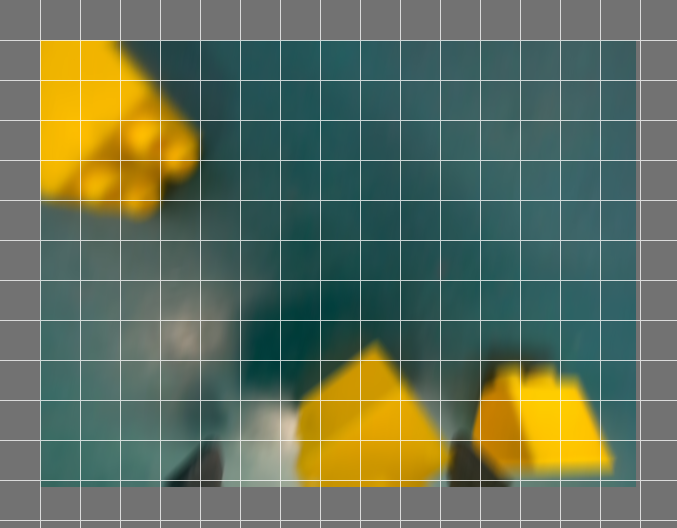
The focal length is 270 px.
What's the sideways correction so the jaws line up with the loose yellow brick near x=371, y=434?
right: 12 mm

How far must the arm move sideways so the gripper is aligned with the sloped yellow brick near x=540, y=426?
right: 76 mm

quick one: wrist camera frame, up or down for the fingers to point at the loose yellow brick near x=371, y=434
up

